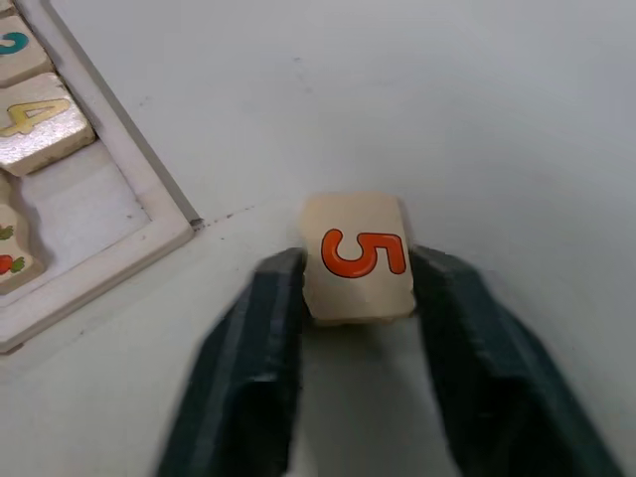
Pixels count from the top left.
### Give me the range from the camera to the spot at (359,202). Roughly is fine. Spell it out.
One hundred seven millimetres.

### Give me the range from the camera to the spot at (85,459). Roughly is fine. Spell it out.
Eighty-three millimetres.

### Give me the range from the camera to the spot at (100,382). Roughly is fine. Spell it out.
Ninety-one millimetres.

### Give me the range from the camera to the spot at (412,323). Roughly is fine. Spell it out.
Ninety-six millimetres.

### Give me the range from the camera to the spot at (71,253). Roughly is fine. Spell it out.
One hundred four millimetres.

